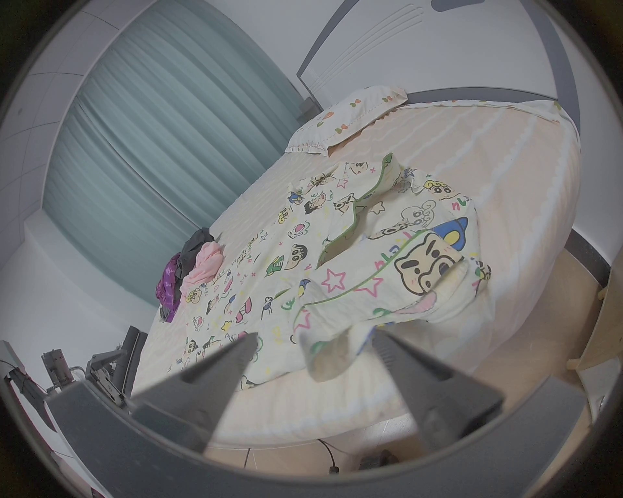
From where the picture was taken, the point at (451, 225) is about 4.4 in away.
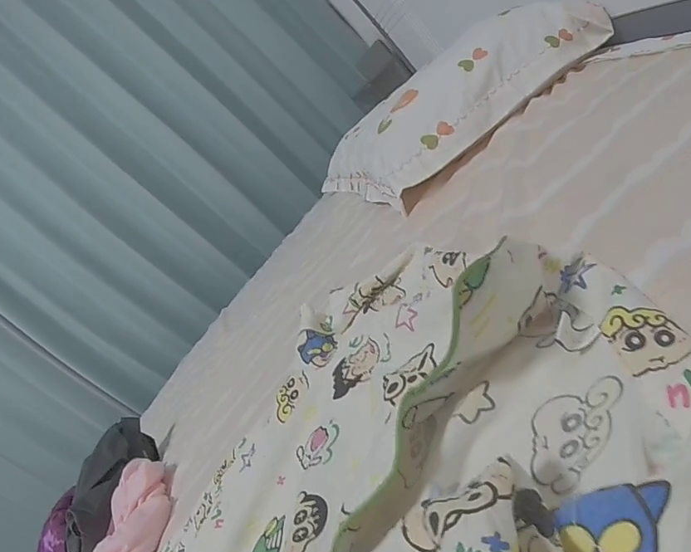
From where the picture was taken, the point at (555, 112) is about 17.7 in away.
